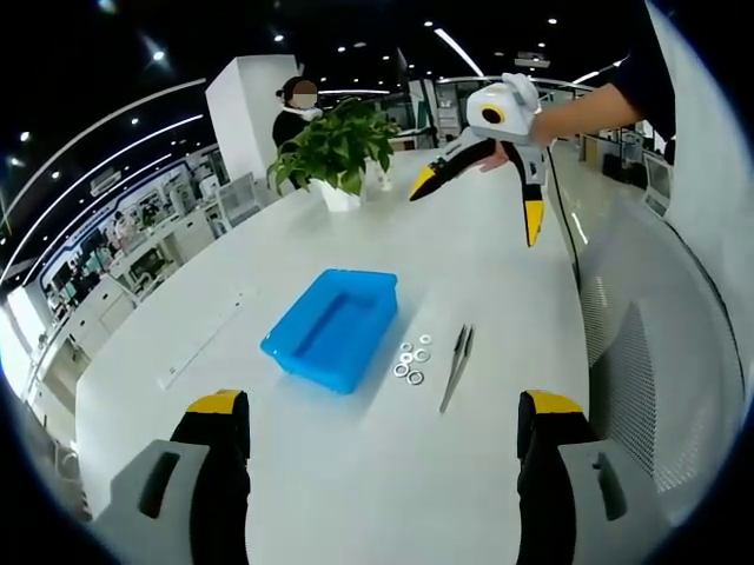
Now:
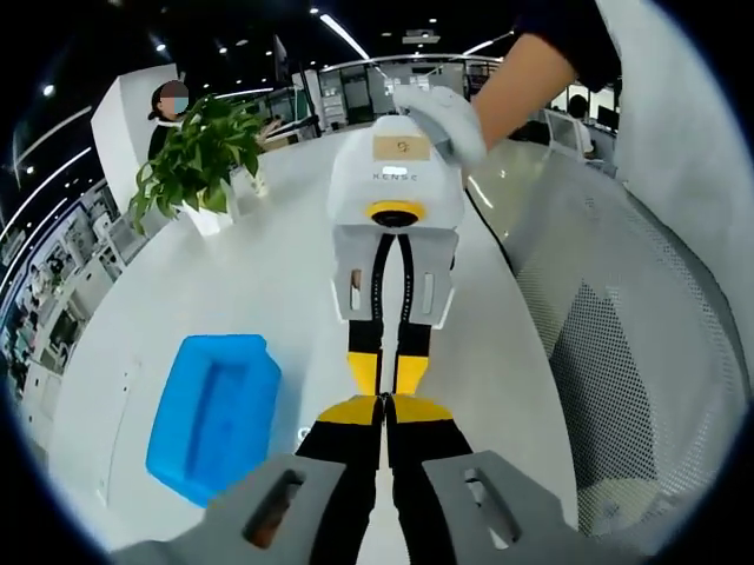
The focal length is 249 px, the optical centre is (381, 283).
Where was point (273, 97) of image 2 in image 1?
[389, 100]
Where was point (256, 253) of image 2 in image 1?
[383, 231]
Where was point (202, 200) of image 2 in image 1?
[340, 181]
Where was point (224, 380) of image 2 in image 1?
[348, 307]
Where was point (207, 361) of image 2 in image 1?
[338, 291]
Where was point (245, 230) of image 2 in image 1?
[372, 212]
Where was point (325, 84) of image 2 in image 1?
[441, 95]
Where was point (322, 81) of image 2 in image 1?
[438, 92]
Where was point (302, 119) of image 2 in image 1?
[421, 128]
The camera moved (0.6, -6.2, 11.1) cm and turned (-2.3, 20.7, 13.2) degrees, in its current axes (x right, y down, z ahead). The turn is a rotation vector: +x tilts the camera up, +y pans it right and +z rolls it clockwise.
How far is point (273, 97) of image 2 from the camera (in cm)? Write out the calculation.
Same point in image 1: (389, 100)
Lens distortion: too large to triangulate
Depth by eye: about 400.0 cm
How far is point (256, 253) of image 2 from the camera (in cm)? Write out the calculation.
Same point in image 1: (383, 231)
Lens distortion: too large to triangulate
Depth by eye: about 41.6 cm
